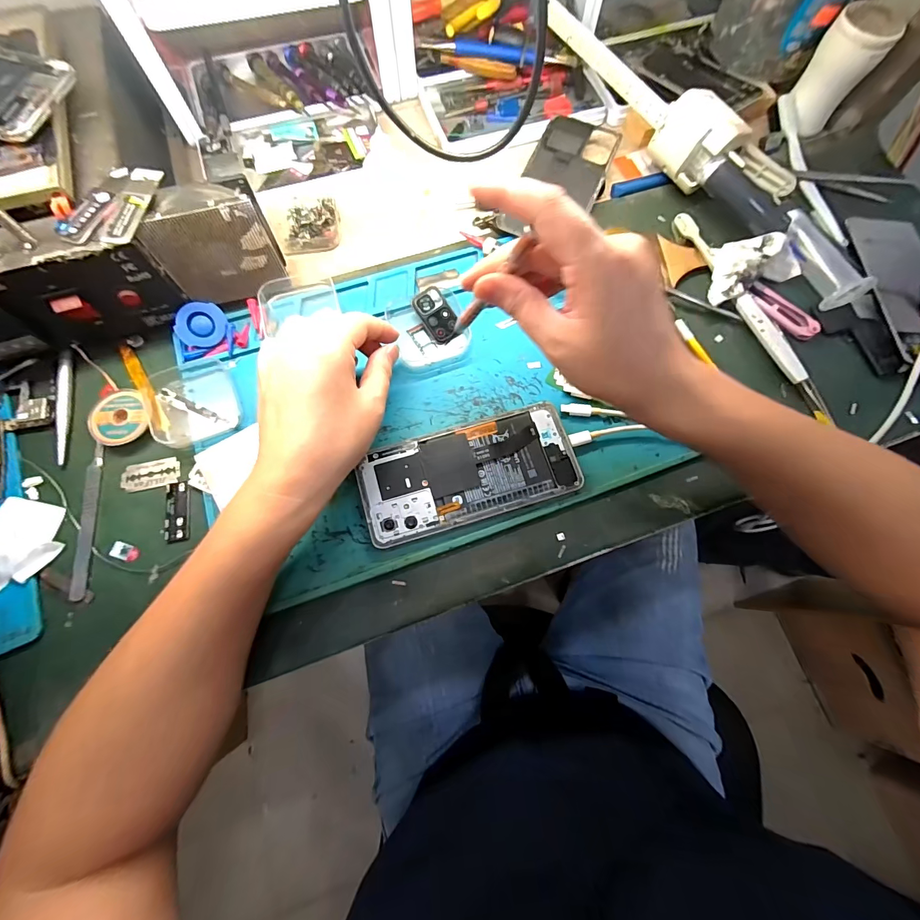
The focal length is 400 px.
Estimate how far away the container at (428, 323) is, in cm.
33.2
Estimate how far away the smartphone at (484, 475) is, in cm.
30.1
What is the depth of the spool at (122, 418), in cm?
30.9
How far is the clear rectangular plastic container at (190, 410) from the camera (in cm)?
31.2
